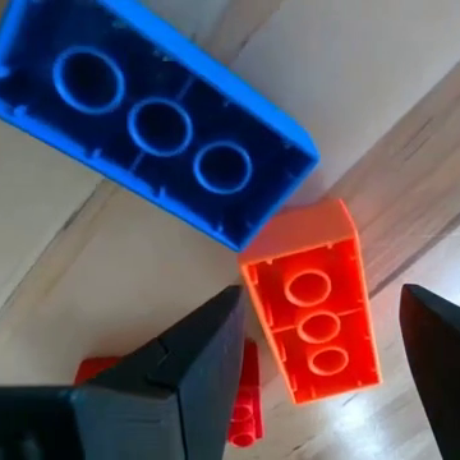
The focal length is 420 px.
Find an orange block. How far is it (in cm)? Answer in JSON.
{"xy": [300, 260], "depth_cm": 11.4}
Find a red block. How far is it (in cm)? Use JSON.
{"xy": [247, 414], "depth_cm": 14.4}
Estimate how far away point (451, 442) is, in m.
0.079
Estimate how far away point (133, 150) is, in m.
0.092
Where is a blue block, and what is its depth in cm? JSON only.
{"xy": [96, 78], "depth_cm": 8.3}
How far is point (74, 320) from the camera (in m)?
0.142
